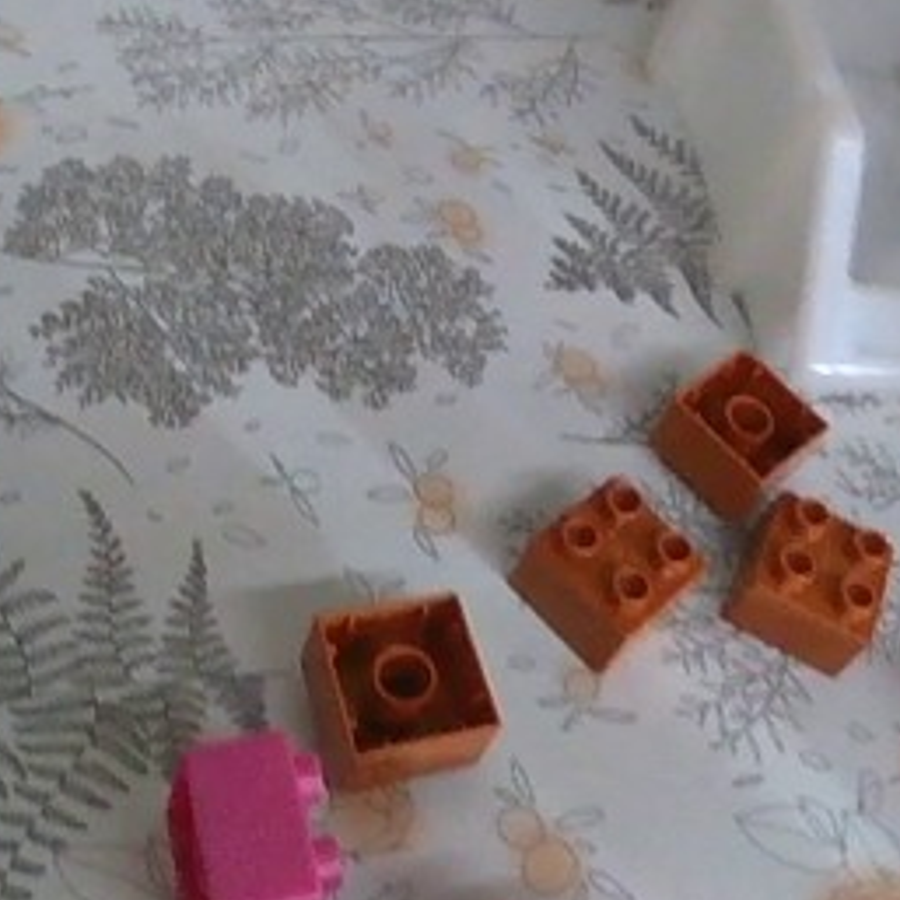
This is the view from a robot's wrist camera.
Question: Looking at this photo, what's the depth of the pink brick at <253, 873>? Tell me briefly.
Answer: The depth of the pink brick at <253, 873> is 233 millimetres.

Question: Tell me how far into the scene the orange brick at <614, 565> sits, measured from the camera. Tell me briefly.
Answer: The distance between the lens and the orange brick at <614, 565> is 309 millimetres.

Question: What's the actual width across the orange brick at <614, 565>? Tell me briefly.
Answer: Edge to edge, the orange brick at <614, 565> spans 35 millimetres.

